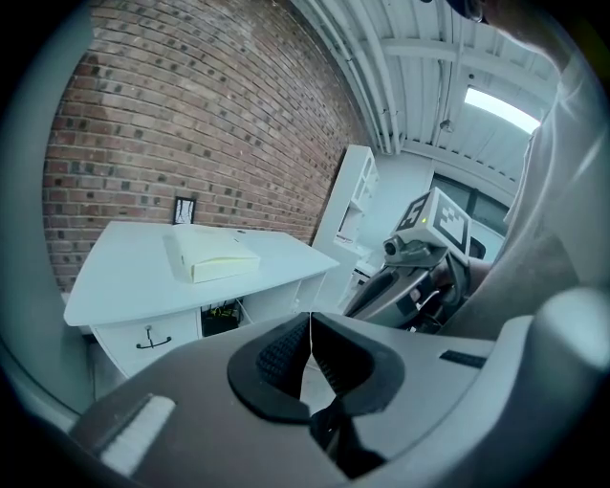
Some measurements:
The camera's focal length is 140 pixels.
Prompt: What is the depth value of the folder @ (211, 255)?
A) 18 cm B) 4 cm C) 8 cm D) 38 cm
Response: D

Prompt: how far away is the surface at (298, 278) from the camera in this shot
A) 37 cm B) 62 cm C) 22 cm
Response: B

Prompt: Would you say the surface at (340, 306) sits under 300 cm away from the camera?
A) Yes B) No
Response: A

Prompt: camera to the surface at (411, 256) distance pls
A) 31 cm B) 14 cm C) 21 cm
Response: B

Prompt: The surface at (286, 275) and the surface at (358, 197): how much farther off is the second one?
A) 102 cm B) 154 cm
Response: A

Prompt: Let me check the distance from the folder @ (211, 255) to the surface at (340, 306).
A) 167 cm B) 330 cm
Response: A

